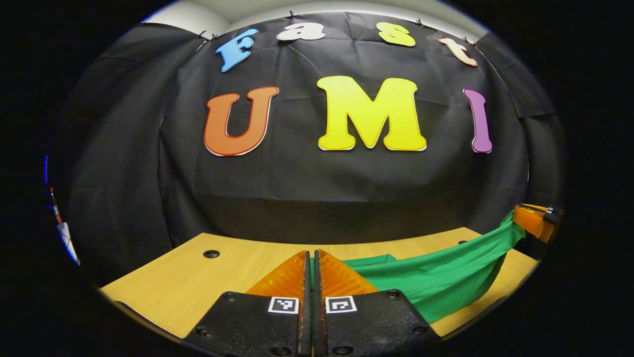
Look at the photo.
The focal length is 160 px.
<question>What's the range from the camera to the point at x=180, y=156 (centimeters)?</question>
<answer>45.0 centimeters</answer>
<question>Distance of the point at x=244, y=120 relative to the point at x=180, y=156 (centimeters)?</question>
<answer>31.6 centimeters</answer>
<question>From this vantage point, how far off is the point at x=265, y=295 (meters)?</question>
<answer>0.064 meters</answer>
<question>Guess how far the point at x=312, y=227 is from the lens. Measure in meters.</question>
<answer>0.468 meters</answer>
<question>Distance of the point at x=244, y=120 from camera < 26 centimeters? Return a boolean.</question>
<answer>false</answer>
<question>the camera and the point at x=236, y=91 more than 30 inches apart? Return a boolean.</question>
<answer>false</answer>
